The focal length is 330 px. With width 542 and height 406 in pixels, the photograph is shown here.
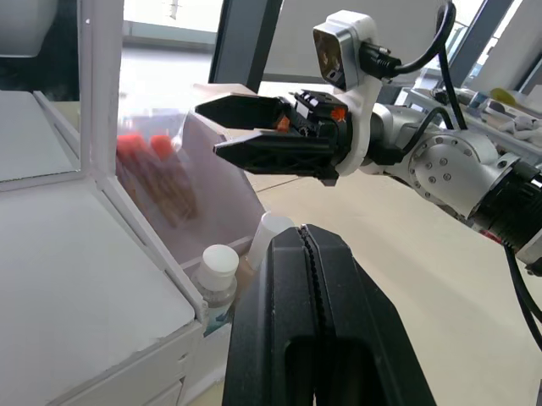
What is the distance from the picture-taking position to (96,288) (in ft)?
0.527

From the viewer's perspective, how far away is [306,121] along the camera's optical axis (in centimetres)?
25.5

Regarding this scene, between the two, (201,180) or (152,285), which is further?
(201,180)

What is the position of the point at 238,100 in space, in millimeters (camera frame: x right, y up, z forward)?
(-26, 82, 270)

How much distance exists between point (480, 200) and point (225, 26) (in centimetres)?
104.1

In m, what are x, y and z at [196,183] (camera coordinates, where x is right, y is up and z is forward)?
(-0.070, 0.018, 0.315)

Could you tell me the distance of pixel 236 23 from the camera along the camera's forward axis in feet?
3.404

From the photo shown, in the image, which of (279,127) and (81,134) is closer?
(81,134)

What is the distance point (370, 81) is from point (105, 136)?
177 mm

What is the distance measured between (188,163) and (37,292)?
0.183m

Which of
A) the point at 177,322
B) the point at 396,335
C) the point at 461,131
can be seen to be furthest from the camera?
the point at 461,131

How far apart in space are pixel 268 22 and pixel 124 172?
0.871 m

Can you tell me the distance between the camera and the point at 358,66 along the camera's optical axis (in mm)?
226

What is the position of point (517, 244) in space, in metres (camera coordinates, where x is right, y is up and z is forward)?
(0.172, -0.030, 0.231)

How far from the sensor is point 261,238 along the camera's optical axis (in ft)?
0.788

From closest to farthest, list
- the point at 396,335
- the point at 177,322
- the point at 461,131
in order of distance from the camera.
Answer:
1. the point at 396,335
2. the point at 177,322
3. the point at 461,131

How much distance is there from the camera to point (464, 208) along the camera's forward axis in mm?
250

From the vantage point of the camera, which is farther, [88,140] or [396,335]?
[88,140]

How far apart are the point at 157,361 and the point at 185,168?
0.195 metres

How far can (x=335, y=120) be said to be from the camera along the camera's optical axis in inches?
9.64

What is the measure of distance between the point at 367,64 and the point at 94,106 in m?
0.169

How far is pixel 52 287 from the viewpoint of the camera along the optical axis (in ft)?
0.510

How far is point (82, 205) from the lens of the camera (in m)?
0.201
